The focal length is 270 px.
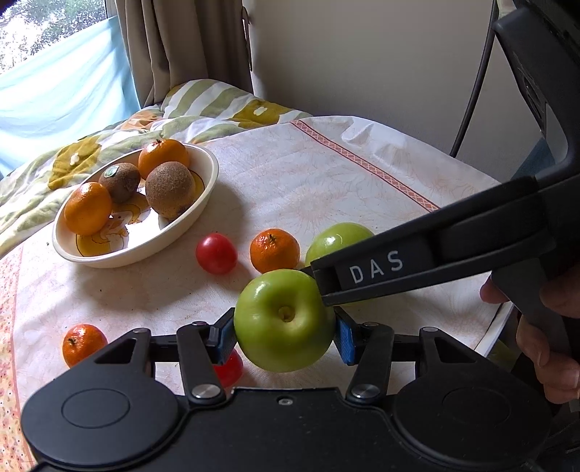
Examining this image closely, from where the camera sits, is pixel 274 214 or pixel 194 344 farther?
pixel 274 214

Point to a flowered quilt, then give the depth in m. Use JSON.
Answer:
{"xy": [202, 105], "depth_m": 0.934}

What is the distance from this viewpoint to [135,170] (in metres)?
0.27

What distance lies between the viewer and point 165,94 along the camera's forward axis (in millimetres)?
1029

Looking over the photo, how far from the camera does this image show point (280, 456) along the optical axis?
42 millimetres

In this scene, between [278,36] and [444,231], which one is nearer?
[444,231]

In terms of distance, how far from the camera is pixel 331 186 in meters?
0.29

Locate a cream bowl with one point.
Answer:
[72,250]

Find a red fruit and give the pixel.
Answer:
(230, 367)

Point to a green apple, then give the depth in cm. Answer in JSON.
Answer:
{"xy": [284, 320], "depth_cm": 12.0}

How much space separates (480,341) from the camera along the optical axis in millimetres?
157

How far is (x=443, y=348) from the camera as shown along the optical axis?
3.26 inches

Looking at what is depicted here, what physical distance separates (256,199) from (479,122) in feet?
2.19

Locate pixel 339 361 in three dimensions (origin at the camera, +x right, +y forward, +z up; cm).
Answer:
(3.5, 16.3, -7.1)

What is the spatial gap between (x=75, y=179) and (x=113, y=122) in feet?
2.34

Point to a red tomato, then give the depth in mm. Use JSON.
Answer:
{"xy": [216, 253], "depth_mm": 199}

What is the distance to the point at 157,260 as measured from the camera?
0.730ft

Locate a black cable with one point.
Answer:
[472,98]

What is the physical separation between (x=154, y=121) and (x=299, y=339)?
1.15m

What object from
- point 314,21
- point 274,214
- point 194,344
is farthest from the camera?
point 314,21

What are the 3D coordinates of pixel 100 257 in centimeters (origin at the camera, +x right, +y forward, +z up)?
(-14.8, 18.0, -0.4)

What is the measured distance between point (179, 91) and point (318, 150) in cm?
97.4

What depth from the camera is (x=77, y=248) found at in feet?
0.73
